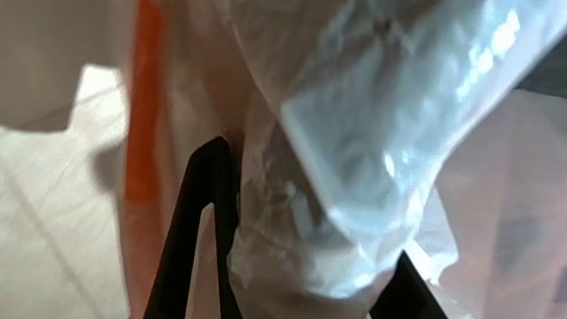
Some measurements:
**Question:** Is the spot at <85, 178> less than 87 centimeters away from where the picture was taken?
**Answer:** yes

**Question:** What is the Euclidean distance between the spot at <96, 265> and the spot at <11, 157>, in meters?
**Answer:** Somewhere around 0.155 meters.

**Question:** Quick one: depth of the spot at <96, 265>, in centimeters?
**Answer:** The spot at <96, 265> sits about 52.9 centimeters away.

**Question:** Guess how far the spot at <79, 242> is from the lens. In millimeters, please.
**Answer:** Around 503 millimeters.

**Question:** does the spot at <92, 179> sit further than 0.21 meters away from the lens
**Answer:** yes

